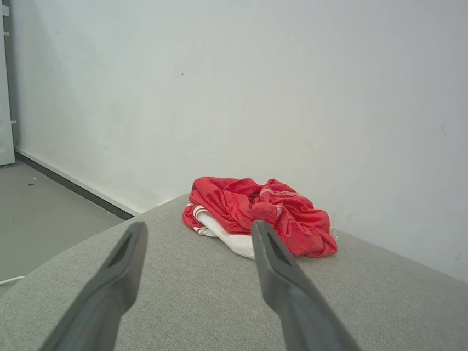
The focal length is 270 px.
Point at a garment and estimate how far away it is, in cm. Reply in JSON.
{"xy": [306, 229], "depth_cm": 37.4}
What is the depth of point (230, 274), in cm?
32.9
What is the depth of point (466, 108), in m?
0.481
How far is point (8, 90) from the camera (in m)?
1.265
